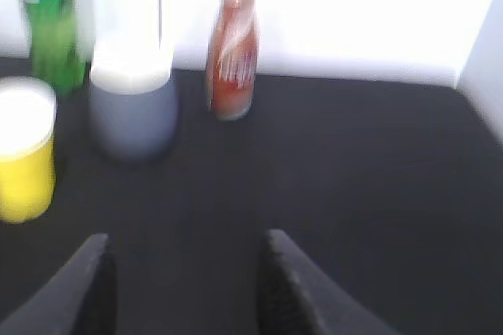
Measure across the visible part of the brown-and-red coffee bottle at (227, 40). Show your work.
True size ≈ 4.8 cm
Edge pixels: (211, 39), (257, 44)
Size in the image = √((257 − 211)² + (44 − 39)²) = 46 px
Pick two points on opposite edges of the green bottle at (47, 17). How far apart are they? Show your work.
True size ≈ 4.7 cm
Edge pixels: (29, 20), (75, 14)
Size in the image = √((75 − 29)² + (20 − 14)²) = 46 px
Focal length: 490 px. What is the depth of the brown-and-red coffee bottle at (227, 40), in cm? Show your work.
Depth = focal length × true size / size in the image = 490 × 4.8 / 46 = 51.1 cm
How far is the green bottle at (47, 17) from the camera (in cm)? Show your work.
Depth = focal length × true size / size in the image = 490 × 4.7 / 46 = 50.1 cm
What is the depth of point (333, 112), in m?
0.493
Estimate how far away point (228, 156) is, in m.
0.441
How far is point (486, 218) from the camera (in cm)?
38.4
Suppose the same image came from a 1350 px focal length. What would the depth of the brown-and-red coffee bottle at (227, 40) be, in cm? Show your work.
Depth = focal length × true size / size in the image = 1350 × 4.8 / 46 = 140.9 cm
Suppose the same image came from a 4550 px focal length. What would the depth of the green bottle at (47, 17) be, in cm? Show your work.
Depth = focal length × true size / size in the image = 4550 × 4.7 / 46 = 464.9 cm
